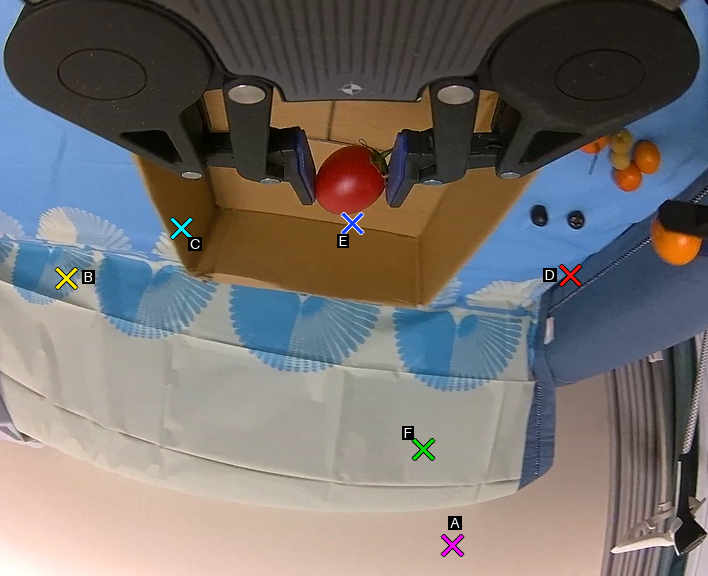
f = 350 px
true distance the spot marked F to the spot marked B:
801 mm.
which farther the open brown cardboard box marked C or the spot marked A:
The spot marked A.
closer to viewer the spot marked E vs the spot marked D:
The spot marked E.
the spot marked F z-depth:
603 mm.
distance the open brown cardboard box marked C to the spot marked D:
638 mm.
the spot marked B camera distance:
563 mm.
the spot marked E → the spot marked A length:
789 mm.
